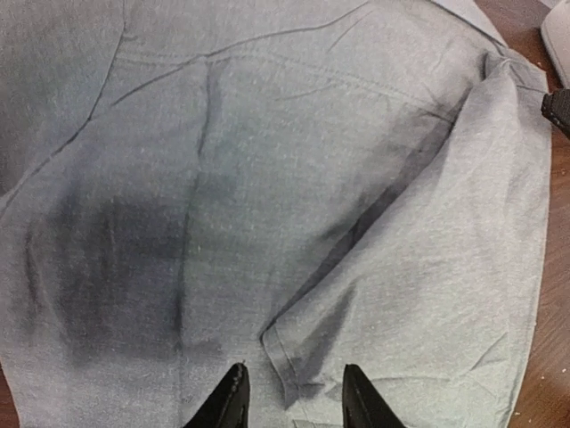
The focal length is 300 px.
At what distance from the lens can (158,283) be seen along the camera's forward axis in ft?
0.383

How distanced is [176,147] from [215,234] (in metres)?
0.042

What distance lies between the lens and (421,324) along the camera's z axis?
0.144 meters

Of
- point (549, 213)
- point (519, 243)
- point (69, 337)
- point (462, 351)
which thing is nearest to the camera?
point (69, 337)

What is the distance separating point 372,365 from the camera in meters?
0.136

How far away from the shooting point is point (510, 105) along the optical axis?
14.5 cm

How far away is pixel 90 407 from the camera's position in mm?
102

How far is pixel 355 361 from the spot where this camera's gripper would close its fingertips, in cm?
5.2

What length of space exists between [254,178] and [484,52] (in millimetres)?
209

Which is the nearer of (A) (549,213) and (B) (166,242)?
(B) (166,242)

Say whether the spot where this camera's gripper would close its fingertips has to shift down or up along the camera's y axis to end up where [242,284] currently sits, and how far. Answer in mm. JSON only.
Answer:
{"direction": "up", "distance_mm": 26}

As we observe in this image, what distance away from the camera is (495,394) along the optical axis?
16.9 cm

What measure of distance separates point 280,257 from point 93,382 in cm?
10.9

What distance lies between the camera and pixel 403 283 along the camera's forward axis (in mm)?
144

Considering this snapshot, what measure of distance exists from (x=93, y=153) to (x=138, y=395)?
10.9 cm

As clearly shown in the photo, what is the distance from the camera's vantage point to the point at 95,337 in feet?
0.344

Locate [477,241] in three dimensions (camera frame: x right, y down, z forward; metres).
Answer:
(0.117, 0.012, 0.165)

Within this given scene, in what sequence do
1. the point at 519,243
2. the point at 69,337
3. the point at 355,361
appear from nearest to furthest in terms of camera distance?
1. the point at 69,337
2. the point at 355,361
3. the point at 519,243

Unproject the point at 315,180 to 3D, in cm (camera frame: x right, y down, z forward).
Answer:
(1.1, -2.0, 14.3)

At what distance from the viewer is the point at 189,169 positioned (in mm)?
120

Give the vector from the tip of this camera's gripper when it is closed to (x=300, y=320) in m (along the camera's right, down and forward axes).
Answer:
(0.003, -0.008, 0.041)

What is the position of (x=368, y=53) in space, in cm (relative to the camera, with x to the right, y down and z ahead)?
(4.5, -10.0, 15.3)

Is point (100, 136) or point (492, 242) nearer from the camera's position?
point (100, 136)

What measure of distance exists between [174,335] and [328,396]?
0.079m

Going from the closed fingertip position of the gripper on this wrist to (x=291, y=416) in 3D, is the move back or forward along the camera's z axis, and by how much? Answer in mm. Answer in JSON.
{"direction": "forward", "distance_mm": 37}

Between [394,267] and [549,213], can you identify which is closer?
[394,267]

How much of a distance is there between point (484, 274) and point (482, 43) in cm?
17.7
